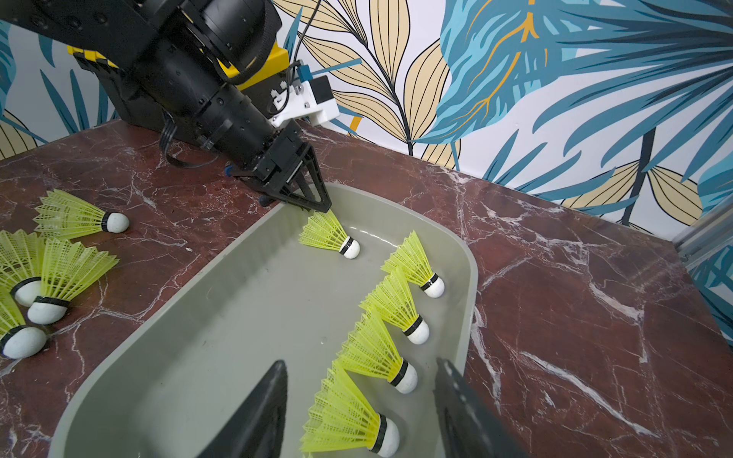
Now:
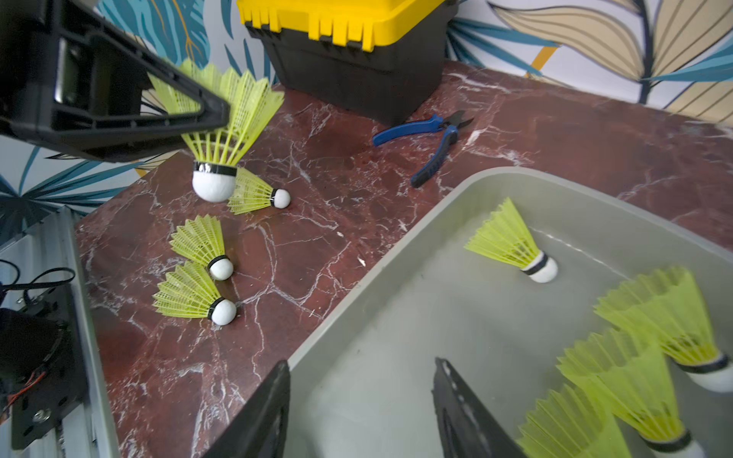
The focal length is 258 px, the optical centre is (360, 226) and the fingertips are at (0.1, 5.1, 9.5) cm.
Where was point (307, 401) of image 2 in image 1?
[143, 401]
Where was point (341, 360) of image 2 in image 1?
[185, 352]
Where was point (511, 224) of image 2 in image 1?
[327, 219]
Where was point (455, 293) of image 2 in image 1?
[291, 277]
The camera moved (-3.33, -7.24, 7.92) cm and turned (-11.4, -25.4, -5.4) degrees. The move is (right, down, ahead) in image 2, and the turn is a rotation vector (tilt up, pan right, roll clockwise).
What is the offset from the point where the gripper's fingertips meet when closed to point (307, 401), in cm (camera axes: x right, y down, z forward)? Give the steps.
Match in image 1: (143, 401)
Lens distortion: small
Without the rotation = (143, 401) rotated by (11.4, 25.4, 5.4) degrees = (294, 297)
Disparity in y = 297 - 401 = -104 px
Pixels from centre = 297 - 226 = 71 px
Depth = (focal length · move down - pixels from centre · move ahead) / disparity = (258 · (-7.24) - 71 · 7.92) / (-104) = (-1867.92 - 562.32) / (-104) = -2430.24 / (-104) = 23.4 cm
Right of the camera ≈ -4.8 cm
Down from the camera ≈ 14.9 cm
From the fingertips = (right, down, depth) - fingertips = (-4.8, 14.9, 23.4) - (0.1, 5.1, 9.5) = (-4.9, 9.8, 13.9) cm
If I closed now, would that point be between the fingertips? no
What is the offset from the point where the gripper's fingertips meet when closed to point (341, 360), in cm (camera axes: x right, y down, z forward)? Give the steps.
Match in image 1: (185, 352)
Lens distortion: small
Without the rotation = (185, 352) rotated by (11.4, 25.4, 5.4) degrees = (320, 270)
Disparity in y = 270 - 360 = -90 px
Pixels from centre = 270 - 226 = 44 px
Depth = (focal length · move down - pixels from centre · move ahead) / disparity = (258 · (-7.24) - 44 · 7.92) / (-90) = (-1867.92 - 348.48) / (-90) = -2216.4 / (-90) = 24.6 cm
Right of the camera ≈ -1.8 cm
Down from the camera ≈ 12.0 cm
From the fingertips = (right, down, depth) - fingertips = (-1.8, 12.0, 24.6) - (0.1, 5.1, 9.5) = (-1.9, 6.9, 15.1) cm
If I closed now, would that point be between the fingertips? no
